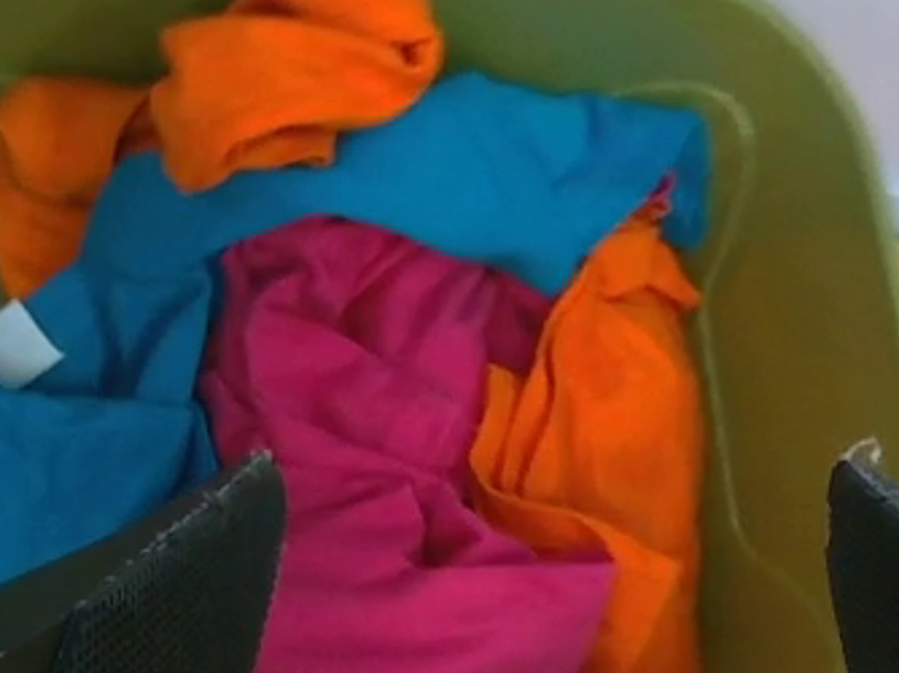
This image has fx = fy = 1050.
What's the distance from the claw tips to the tub at column 838, row 316?

25.6 centimetres

